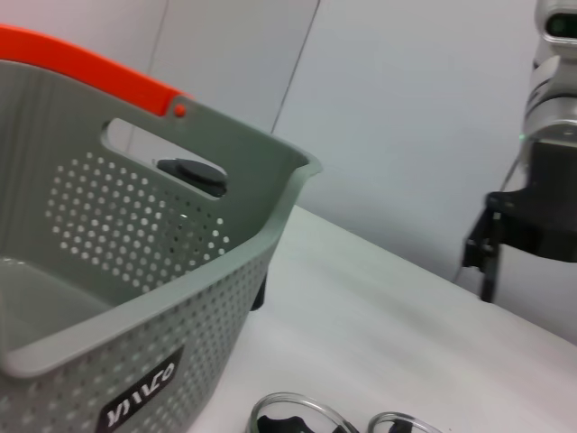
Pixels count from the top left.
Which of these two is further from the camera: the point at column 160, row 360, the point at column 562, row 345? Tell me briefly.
The point at column 562, row 345 is further.
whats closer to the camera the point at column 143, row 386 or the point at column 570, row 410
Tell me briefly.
the point at column 143, row 386
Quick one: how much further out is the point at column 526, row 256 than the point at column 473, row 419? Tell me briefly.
By about 34.0cm.
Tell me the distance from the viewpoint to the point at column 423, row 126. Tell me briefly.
85.9cm, roughly.
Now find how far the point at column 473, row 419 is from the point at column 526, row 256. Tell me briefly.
Close to 41.3cm.
